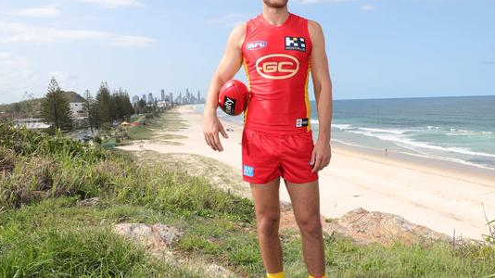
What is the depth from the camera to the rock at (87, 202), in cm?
625.2
